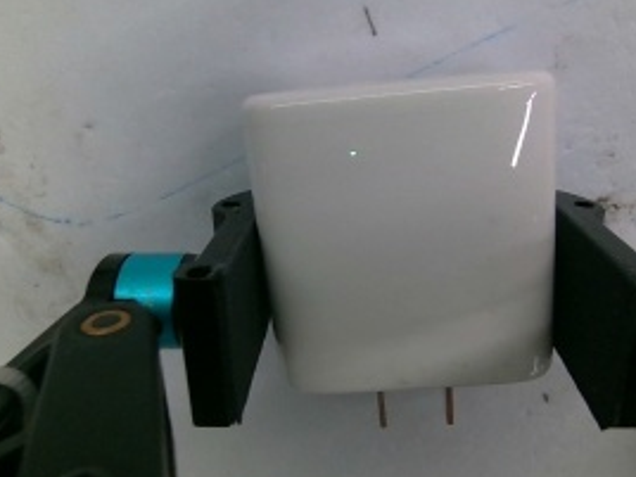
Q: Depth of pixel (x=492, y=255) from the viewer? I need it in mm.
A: 72
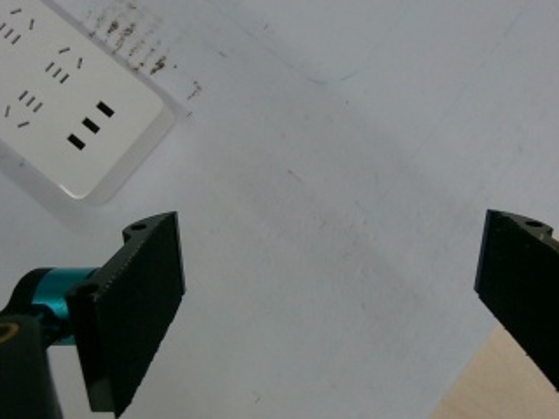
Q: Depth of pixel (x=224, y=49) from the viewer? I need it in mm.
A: 287
